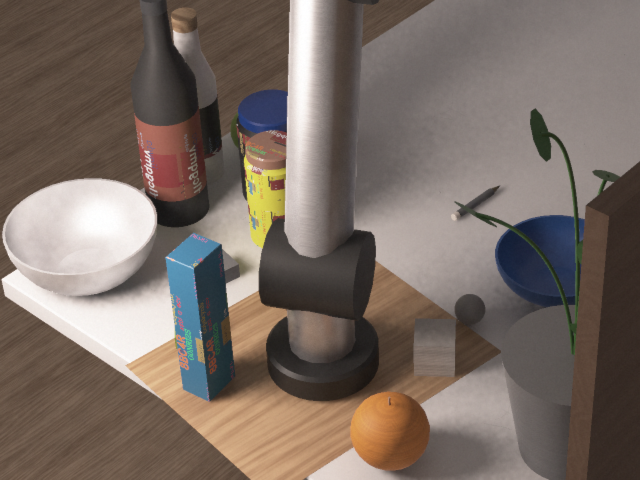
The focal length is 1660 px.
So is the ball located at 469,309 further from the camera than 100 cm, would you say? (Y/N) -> Y
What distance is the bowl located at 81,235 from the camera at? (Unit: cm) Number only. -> 199
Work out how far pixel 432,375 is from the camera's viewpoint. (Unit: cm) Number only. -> 179
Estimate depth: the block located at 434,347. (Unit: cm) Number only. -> 177
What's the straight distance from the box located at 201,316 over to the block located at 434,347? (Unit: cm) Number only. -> 25
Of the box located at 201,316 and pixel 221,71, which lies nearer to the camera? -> box located at 201,316
